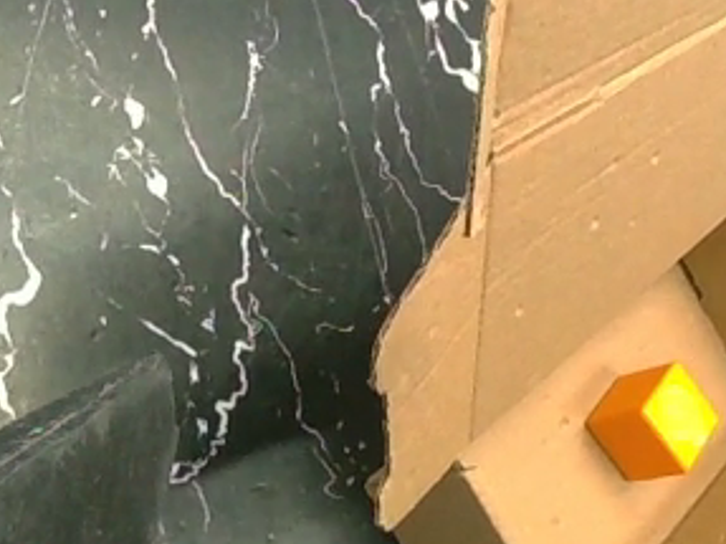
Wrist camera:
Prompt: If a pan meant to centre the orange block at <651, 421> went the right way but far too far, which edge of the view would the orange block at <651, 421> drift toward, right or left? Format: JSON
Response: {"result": "left"}

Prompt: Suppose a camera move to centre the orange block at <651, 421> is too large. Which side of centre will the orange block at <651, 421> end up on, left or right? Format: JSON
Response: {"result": "left"}

